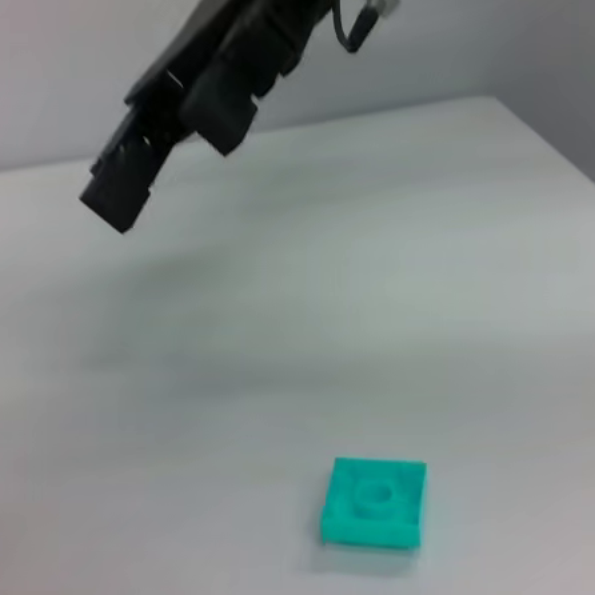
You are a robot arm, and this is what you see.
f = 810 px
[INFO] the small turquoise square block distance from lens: 26.5 cm.
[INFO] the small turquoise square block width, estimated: 3.0 cm.
